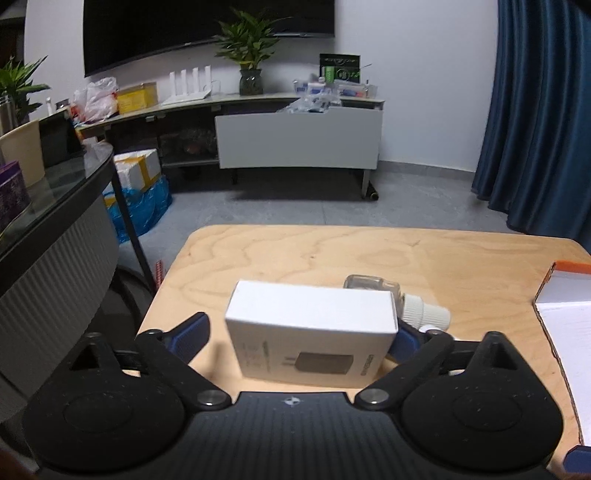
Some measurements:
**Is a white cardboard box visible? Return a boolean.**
true

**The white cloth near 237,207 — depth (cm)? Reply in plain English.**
No white cloth in view, so I can't say.

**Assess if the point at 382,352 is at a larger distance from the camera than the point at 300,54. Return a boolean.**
false

